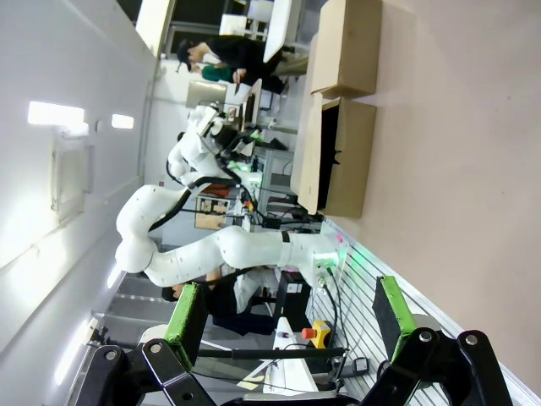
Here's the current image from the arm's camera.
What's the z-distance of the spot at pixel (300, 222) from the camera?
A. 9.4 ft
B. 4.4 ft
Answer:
A
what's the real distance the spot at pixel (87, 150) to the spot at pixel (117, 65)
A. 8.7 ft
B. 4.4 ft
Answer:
B
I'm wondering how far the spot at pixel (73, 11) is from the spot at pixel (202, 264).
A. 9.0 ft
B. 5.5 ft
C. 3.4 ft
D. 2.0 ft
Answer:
A
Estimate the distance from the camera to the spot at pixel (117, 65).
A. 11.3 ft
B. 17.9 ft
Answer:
A
